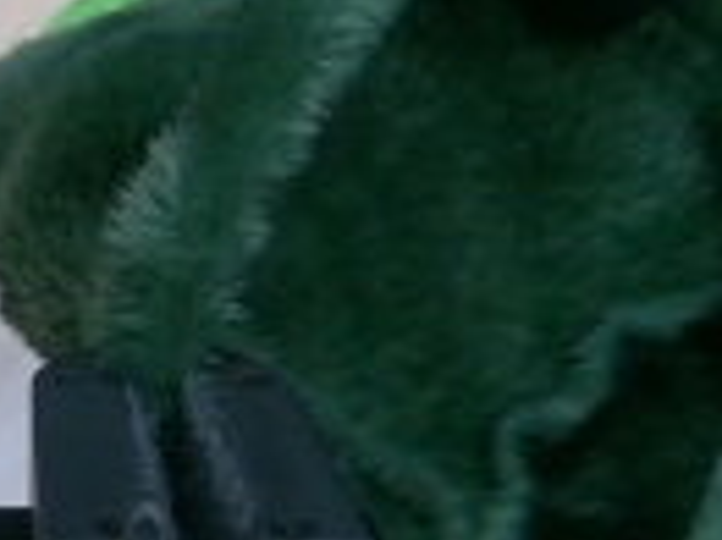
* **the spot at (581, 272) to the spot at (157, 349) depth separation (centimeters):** 7.4
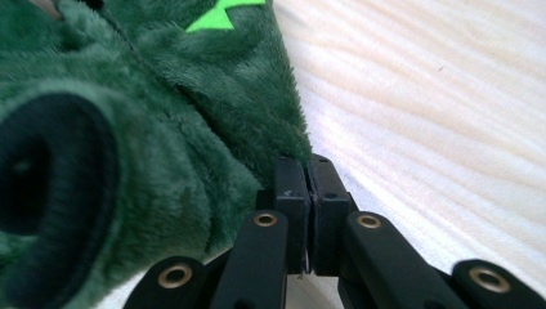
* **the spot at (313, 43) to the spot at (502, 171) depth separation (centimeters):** 3.2
